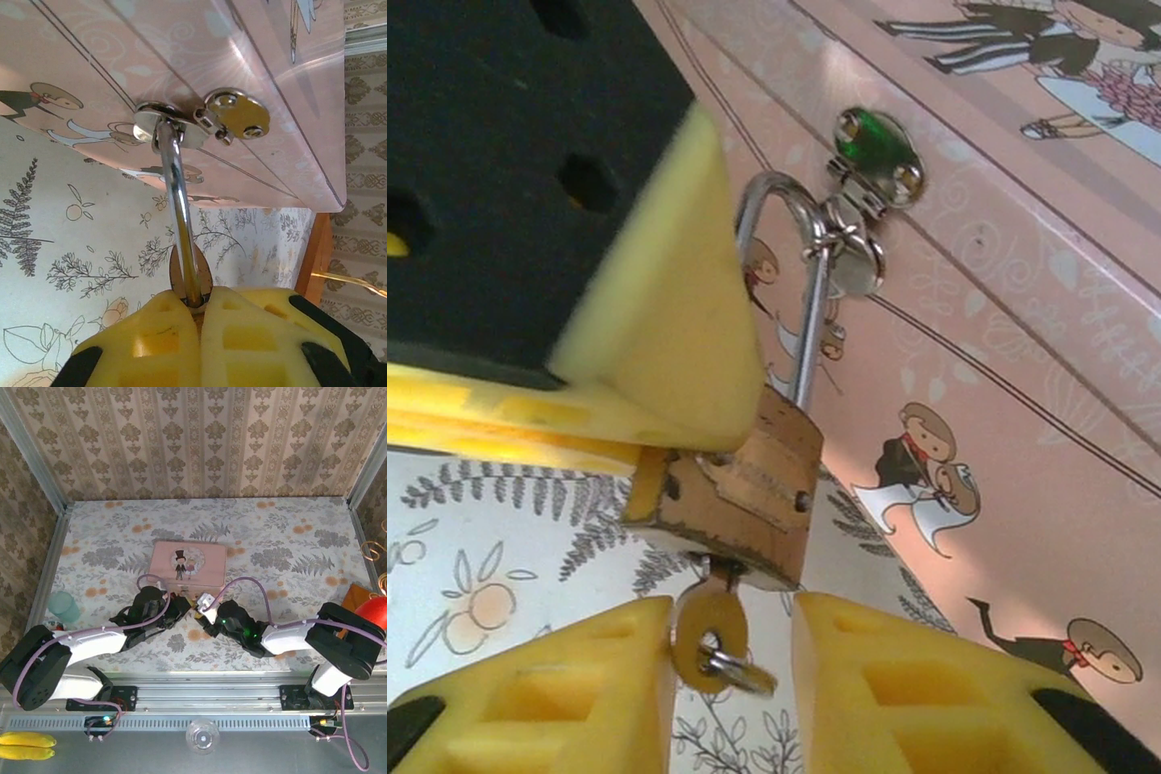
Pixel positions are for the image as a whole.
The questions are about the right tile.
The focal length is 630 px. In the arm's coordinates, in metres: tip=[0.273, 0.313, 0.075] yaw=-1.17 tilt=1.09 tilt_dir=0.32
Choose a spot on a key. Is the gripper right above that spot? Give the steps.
Key: pixel (699, 621)
Where the gripper would land: (735, 626)
Offset right in the image ≈ -0.006 m
Offset up in the image ≈ -0.002 m
Image right, in the arm's axes = (cos(yaw), sin(yaw)) = (cos(-1.17), sin(-1.17)) = (0.390, -0.921)
Image up, in the arm's axes = (-sin(yaw), cos(yaw)) = (0.921, 0.390)
Move = offset right * image right + offset up * image up = -0.006 * (0.390, -0.921) + (-0.002) * (0.921, 0.390) = (-0.004, 0.005) m
Goal = tip + move = (0.273, 0.313) + (-0.004, 0.005) = (0.269, 0.318) m
Length of the move = sqrt((-0.004)^2 + 0.005^2) = 0.006 m
Lined up (within 0.02 m)? 0.006 < 0.02, so yes
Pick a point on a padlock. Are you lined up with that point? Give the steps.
Padlock: pixel (729, 492)
Where the gripper would land: (735, 626)
Offset right in the image ≈ -0.003 m
Offset up in the image ≈ 0.012 m
Image right, in the arm's axes = (cos(yaw), sin(yaw)) = (cos(-1.17), sin(-1.17)) = (0.390, -0.921)
Image up, in the arm's axes = (-sin(yaw), cos(yaw)) = (0.921, 0.390)
Move = offset right * image right + offset up * image up = -0.003 * (0.390, -0.921) + 0.012 * (0.921, 0.390) = (0.010, 0.007) m
Goal = tip + move = (0.273, 0.313) + (0.010, 0.007) = (0.283, 0.320) m
Length of the move = sqrt(0.010^2 + 0.007^2) = 0.012 m
Lined up (within 0.02 m)? 0.012 < 0.02, so yes
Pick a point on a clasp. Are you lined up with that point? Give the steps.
Clasp: pixel (858, 160)
Where the gripper would land: (735, 626)
Offset right in the image ≈ 0.021 m
Offset up in the image ≈ 0.078 m
Image right, in the arm's axes = (cos(yaw), sin(yaw)) = (cos(-1.17), sin(-1.17)) = (0.390, -0.921)
Image up, in the arm's axes = (-sin(yaw), cos(yaw)) = (0.921, 0.390)
Move = offset right * image right + offset up * image up = 0.021 * (0.390, -0.921) + 0.078 * (0.921, 0.390) = (0.080, 0.011) m
Goal = tip + move = (0.273, 0.313) + (0.080, 0.011) = (0.353, 0.324) m
Length of the move = sqrt(0.080^2 + 0.011^2) = 0.081 m
Lined up (within 0.02 m)? 0.081 >= 0.02, so no
